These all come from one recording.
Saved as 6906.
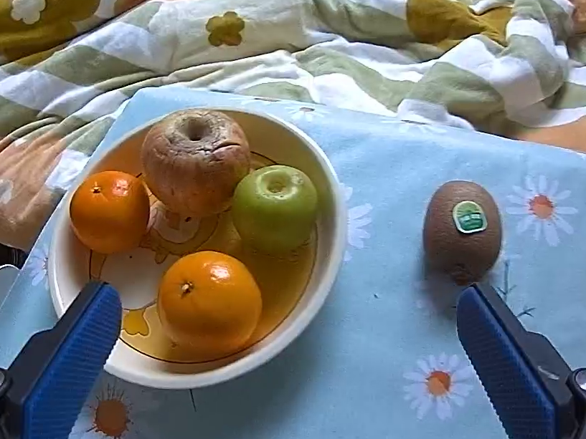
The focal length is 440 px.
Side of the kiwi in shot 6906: right.
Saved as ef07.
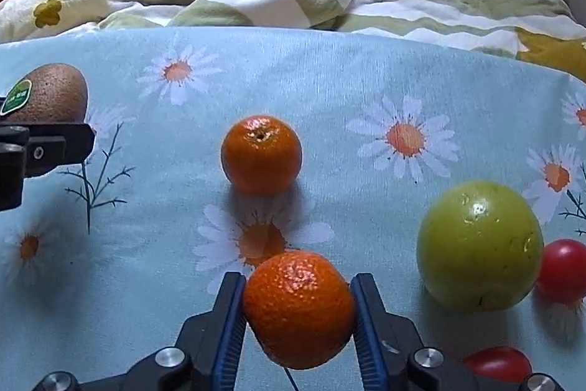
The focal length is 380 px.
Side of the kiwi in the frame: left.
